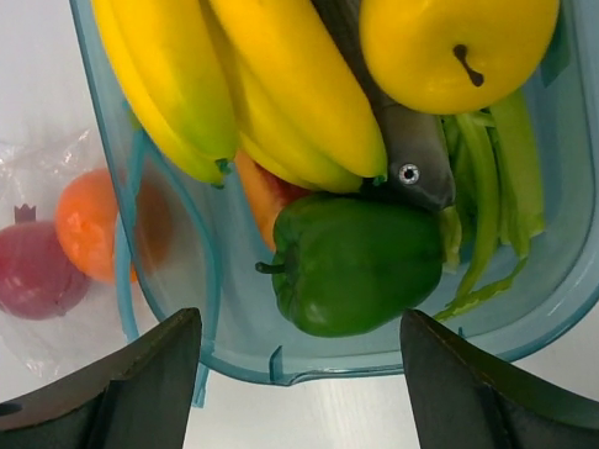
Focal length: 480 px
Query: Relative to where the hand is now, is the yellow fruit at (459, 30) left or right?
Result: Right
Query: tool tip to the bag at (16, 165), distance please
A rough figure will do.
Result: 383 millimetres
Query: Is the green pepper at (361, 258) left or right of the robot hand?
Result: Right
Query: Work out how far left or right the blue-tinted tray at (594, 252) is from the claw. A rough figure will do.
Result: Right 119 millimetres
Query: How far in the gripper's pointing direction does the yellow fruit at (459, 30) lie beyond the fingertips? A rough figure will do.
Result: 105 millimetres
